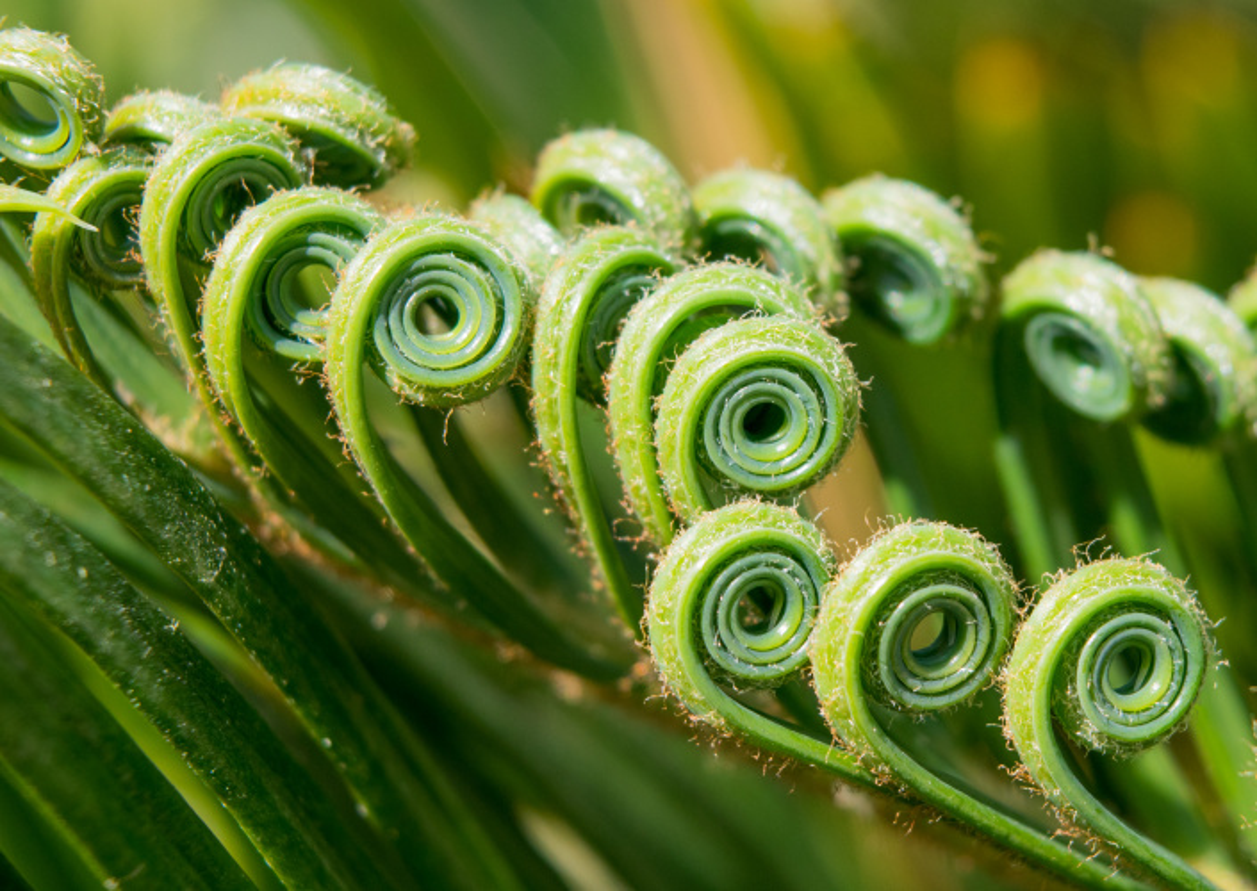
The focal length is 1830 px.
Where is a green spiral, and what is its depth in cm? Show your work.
Pixel: (439, 360)
Edges: (396, 221), (542, 656)
Apparent span = sqrt((542 - 396)**2 + (656 - 221)**2) = 459 px
Physical span ~ 2.8 cm
Distance from the camera = focal length * physical span / apparent span = 1830 * 2.8 / 459 = 11.2 cm
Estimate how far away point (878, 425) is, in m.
0.141
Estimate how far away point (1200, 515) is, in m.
0.166
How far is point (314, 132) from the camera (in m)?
0.120
